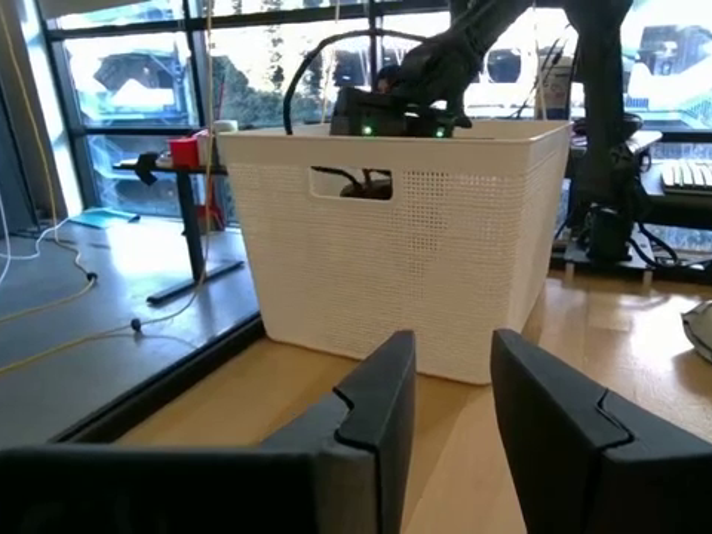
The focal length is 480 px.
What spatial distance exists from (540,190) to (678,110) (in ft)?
8.377

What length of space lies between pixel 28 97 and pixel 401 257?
4366mm

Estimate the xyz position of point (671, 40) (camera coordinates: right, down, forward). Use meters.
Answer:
(1.593, -1.148, 2.262)

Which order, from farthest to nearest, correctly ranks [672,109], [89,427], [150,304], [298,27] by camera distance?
[298,27], [150,304], [672,109], [89,427]

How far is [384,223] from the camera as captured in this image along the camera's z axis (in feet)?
1.358

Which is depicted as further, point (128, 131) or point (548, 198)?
point (128, 131)

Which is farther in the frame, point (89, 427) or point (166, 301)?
point (166, 301)

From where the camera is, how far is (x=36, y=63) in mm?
3808

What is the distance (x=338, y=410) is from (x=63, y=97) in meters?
4.753

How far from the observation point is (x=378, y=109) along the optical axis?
48.1cm

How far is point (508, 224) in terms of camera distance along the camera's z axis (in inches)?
14.48

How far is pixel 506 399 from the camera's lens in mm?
98

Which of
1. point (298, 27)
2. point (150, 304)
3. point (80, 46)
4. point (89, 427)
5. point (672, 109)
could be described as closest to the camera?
point (89, 427)

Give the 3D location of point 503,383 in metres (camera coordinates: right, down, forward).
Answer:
(0.032, 0.025, 0.101)

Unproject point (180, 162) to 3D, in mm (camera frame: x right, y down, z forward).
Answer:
(-846, -509, 2436)

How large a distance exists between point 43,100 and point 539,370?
4.659m

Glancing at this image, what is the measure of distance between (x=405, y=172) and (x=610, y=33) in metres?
0.398

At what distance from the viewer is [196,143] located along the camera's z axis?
2.400 m

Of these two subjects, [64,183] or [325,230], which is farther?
[64,183]

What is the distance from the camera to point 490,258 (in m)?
0.385

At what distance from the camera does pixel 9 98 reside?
3747 mm

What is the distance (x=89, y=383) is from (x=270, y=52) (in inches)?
94.54

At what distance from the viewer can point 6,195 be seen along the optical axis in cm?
377.9
